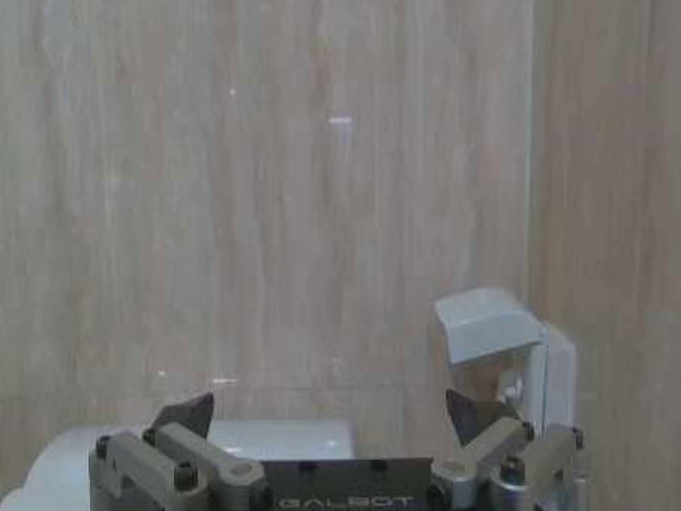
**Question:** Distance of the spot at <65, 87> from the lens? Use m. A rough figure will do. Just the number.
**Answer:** 0.68

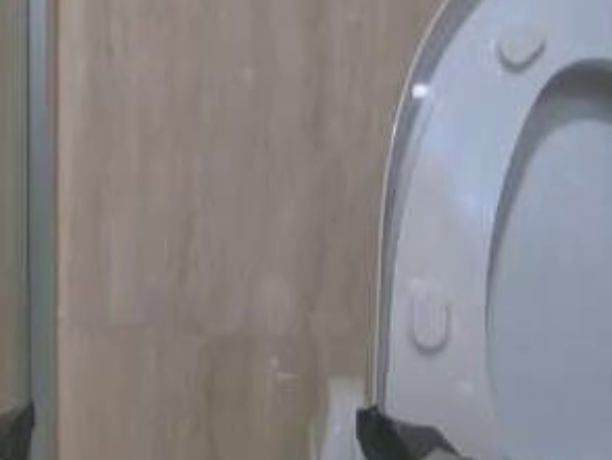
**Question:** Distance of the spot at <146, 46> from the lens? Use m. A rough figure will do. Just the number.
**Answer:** 0.89

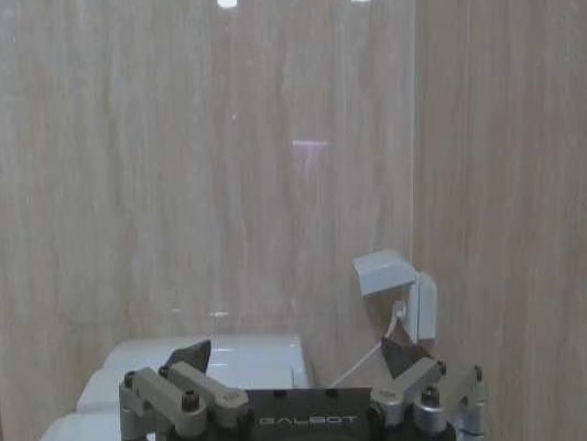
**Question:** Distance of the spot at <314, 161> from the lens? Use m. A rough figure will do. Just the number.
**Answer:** 0.83

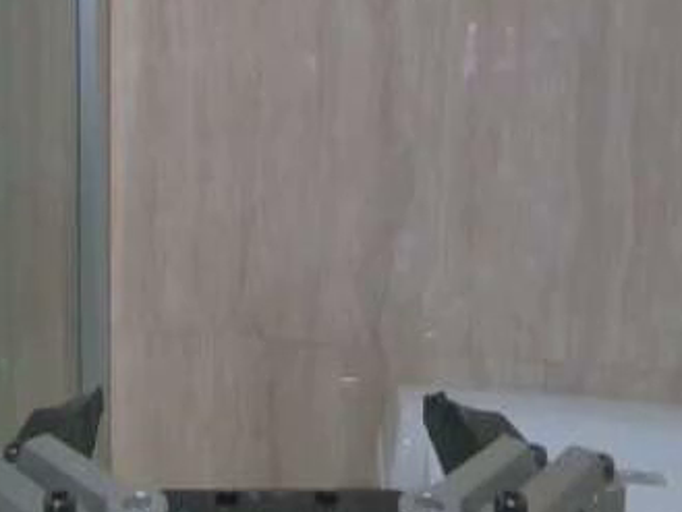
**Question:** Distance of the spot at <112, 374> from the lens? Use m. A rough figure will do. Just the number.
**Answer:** 0.89

